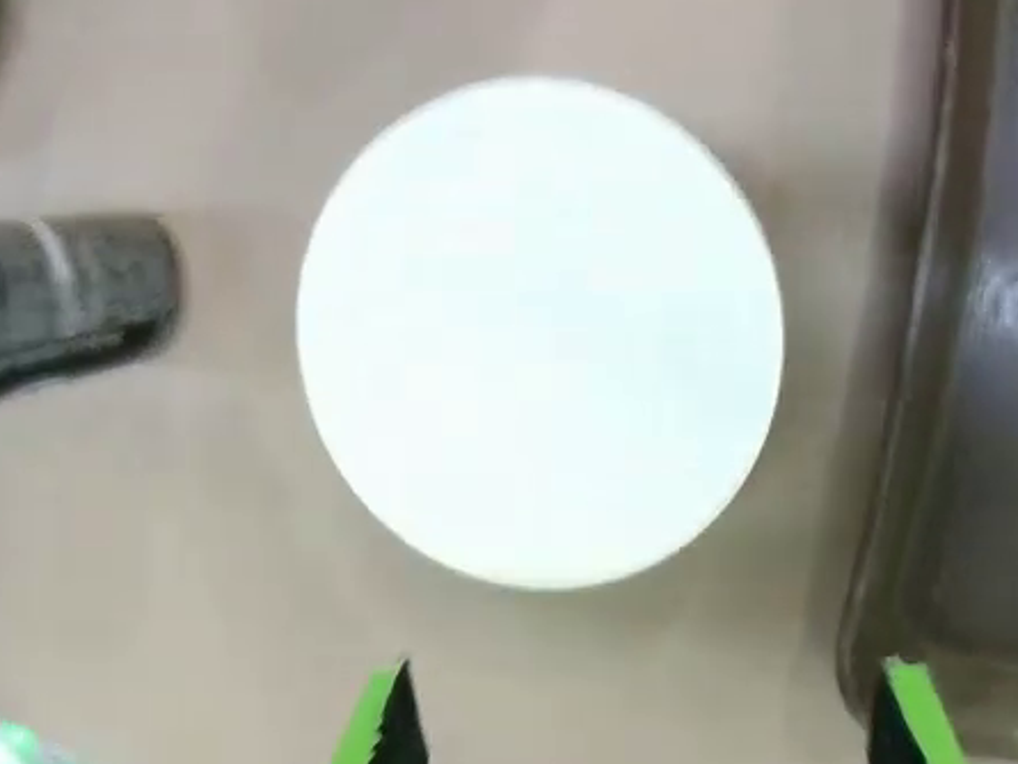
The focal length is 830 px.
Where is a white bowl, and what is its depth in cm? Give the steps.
Position in the image: (541, 332)
Opposite edges: (539, 78), (539, 589)
Span in pixels = 589 - 78 = 511 px
True span ≈ 11.4 cm
Depth = focal length · true span / span in pixels = 830 · 11.4 / 511 = 18.5 cm
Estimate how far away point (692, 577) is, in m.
0.24
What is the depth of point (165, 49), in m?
0.23
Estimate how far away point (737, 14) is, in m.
0.20
